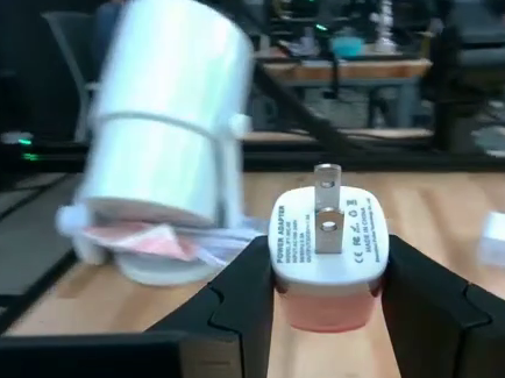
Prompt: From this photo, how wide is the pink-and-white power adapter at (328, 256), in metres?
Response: 0.029 metres

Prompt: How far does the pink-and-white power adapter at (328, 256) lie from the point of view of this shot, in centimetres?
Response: 9.3 centimetres

